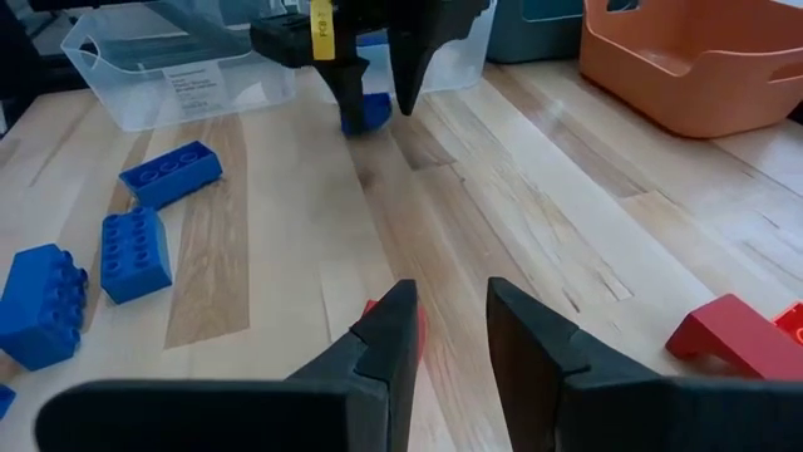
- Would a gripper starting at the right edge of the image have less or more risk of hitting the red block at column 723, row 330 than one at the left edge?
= more
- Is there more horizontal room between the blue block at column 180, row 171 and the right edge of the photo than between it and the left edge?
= yes
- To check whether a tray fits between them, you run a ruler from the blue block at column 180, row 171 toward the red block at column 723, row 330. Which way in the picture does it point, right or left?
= right
